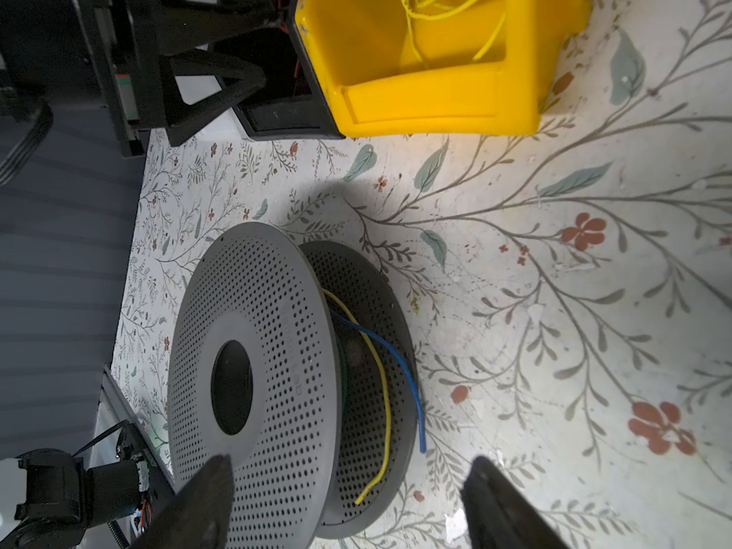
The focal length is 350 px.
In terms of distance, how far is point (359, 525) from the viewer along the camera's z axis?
220 mm

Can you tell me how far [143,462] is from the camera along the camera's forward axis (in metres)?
0.451

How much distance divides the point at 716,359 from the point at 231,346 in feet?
0.786

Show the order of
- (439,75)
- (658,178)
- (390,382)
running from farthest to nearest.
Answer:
(390,382) → (439,75) → (658,178)

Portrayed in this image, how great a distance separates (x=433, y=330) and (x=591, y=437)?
0.084 metres

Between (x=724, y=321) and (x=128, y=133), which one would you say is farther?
(x=128, y=133)

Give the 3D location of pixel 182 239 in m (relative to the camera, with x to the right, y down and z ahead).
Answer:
(-0.252, -0.045, 0.470)

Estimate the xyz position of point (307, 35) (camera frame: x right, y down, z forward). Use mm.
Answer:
(-32, -120, 188)

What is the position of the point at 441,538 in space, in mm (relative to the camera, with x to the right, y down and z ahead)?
(39, 130, 187)

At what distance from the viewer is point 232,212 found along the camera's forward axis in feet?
1.247

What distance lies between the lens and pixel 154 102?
185mm

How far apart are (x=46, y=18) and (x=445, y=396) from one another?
0.254 m

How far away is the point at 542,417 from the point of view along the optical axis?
163mm

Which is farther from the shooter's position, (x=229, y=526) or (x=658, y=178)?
(x=658, y=178)

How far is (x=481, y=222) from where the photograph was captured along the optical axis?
0.192 meters

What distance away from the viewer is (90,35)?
0.146 metres

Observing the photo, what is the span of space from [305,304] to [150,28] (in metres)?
0.137

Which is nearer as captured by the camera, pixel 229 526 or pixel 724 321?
pixel 229 526

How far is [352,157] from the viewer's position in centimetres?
26.3

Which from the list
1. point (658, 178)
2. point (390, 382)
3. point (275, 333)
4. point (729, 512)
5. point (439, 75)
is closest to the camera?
point (729, 512)

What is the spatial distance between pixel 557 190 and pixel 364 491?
188mm

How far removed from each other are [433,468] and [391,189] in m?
0.159

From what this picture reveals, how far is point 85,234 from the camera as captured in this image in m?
0.613
